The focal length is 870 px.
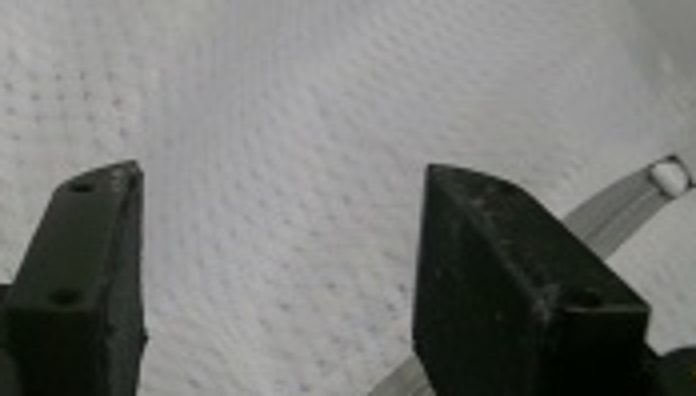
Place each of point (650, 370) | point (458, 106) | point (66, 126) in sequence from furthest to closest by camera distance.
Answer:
point (458, 106) → point (66, 126) → point (650, 370)

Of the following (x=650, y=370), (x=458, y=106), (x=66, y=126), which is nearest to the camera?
(x=650, y=370)

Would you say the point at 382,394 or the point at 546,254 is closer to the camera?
the point at 546,254

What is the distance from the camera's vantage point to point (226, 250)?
0.199 m

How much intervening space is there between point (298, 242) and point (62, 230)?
0.124m

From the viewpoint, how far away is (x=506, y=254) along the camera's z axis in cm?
9.0

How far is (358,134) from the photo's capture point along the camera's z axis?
0.241 meters

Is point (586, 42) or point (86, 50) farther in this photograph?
point (586, 42)

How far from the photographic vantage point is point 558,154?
0.281 meters

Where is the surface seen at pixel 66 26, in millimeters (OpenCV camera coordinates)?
(-69, -42, 205)

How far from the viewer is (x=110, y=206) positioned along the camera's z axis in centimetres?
9.5

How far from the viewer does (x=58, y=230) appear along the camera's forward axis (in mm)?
89

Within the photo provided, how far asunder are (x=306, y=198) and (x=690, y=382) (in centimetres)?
14.9

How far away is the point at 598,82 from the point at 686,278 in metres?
0.071

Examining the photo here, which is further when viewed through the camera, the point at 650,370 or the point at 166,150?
the point at 166,150

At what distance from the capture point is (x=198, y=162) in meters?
0.207

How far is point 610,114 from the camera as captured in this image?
0.304 m

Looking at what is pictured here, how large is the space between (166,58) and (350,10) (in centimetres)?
6.9

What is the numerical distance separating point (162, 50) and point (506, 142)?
0.358 ft

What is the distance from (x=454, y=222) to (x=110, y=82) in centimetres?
12.7

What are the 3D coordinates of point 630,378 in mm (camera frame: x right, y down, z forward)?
(25, 16, 82)

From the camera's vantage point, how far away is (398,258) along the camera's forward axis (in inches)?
8.92

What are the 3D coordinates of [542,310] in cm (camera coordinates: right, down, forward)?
(1.7, 1.0, 8.1)
